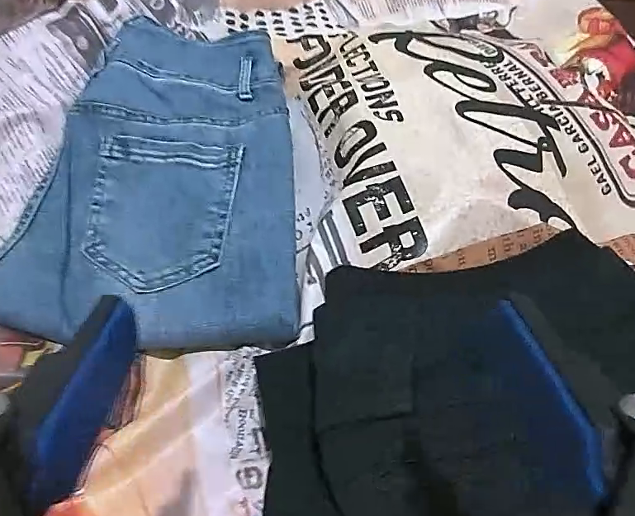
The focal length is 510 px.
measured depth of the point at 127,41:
41.9 cm
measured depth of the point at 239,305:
31.4 cm
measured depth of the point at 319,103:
40.7 cm
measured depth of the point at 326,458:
21.2 cm
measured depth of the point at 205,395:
29.6 cm
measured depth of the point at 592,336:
22.1 cm
